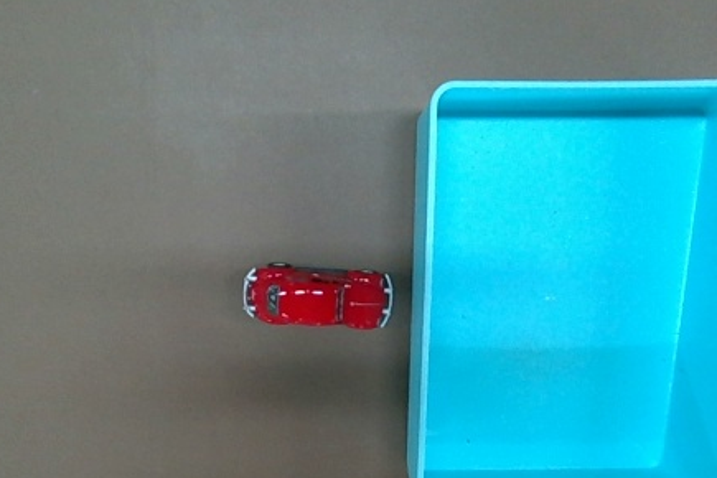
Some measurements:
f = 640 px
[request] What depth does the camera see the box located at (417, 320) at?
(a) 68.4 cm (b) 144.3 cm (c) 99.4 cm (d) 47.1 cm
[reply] d
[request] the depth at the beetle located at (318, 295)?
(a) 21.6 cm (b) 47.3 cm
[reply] b
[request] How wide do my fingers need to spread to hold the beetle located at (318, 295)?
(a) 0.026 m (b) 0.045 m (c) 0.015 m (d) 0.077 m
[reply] b
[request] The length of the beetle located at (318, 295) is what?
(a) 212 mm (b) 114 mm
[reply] b
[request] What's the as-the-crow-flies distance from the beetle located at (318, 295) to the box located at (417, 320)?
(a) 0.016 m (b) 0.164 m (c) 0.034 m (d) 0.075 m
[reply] d
